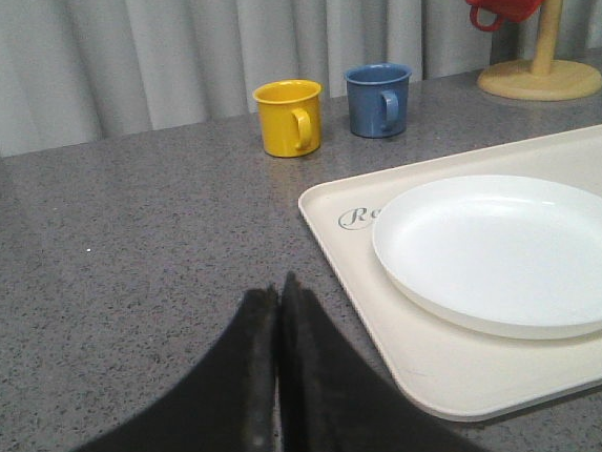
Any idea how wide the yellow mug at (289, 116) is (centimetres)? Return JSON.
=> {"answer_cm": 6.8}
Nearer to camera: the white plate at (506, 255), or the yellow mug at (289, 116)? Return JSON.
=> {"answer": "white plate"}
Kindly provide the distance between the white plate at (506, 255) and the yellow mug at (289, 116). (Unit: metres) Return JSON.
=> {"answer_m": 0.277}
